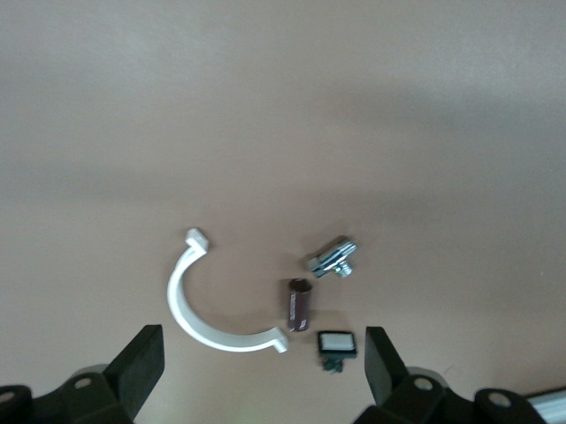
Is it more than 200 mm from the camera to the surface at 288,56? (yes/no) -> Yes.
What's the camera's distance to the surface at 447,278 in mm? -> Roughly 433 mm.
The surface at 399,242: how much farther than the surface at 208,21 in mm? -> Roughly 93 mm.
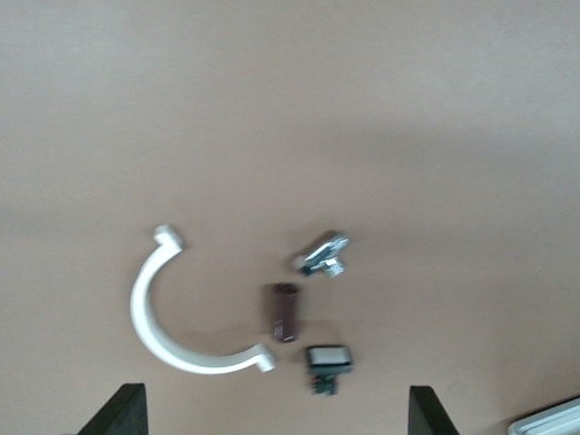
Is it more than 300 mm from the camera to the surface at 233,94? (yes/no) -> Yes.
What's the camera's distance to the surface at 195,251 in mm? -> Roughly 474 mm.
The surface at 563,425: how much farther than the surface at 332,243 in mm? -> Roughly 97 mm.
